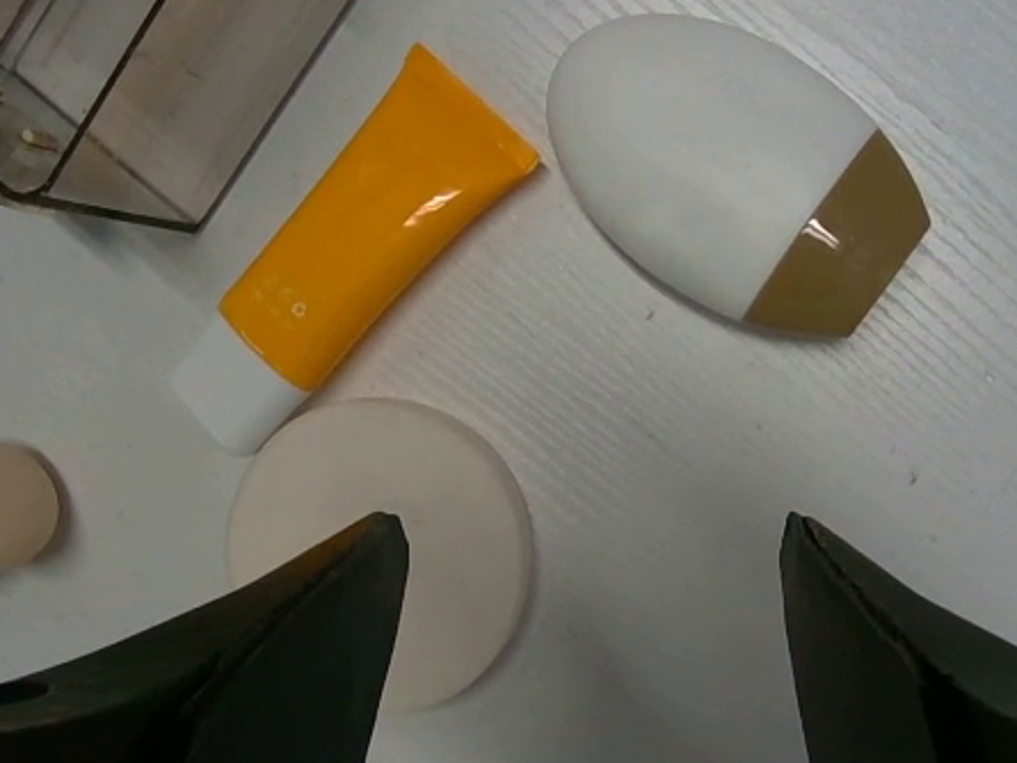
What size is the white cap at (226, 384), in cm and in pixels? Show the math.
Real size ≈ 3.0 cm
Edges: (190, 353), (275, 427)
Size in the image = sqrt((275 - 190)^2 + (427 - 353)^2) = 113 px
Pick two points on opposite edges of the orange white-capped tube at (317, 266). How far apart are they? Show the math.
Real size ≈ 11.4 cm
Edges: (185, 400), (480, 101)
Size in the image = sqrt((480 - 185)^2 + (400 - 101)^2) = 420 px
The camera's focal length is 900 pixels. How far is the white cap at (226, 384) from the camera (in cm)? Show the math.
Distance from the camera = focal length * real size / size in the image = 900 * 3.0 / 113 = 23.9 cm
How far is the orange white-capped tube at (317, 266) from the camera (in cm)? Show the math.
Distance from the camera = focal length * real size / size in the image = 900 * 11.4 / 420 = 24.4 cm
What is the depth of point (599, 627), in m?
0.251
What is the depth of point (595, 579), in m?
0.249
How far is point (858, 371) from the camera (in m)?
0.233
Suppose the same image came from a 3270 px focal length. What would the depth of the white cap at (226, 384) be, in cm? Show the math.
Distance from the camera = focal length * real size / size in the image = 3270 * 3.0 / 113 = 86.8 cm
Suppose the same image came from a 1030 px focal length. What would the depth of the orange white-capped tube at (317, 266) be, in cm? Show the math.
Distance from the camera = focal length * real size / size in the image = 1030 * 11.4 / 420 = 28.0 cm
